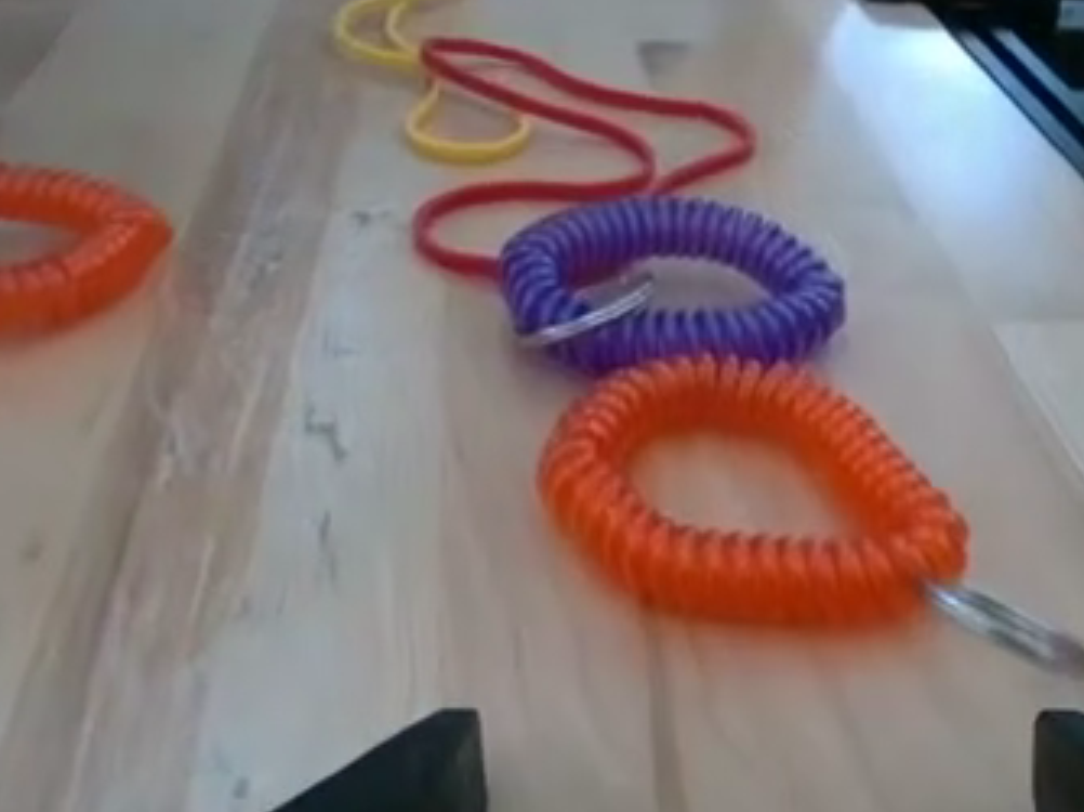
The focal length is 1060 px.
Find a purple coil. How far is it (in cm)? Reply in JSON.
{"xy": [598, 238], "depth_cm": 17.6}
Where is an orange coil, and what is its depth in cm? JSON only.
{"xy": [705, 573], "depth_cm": 12.7}
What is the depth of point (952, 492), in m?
0.149
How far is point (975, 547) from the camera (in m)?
0.142
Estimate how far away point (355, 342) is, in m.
0.164
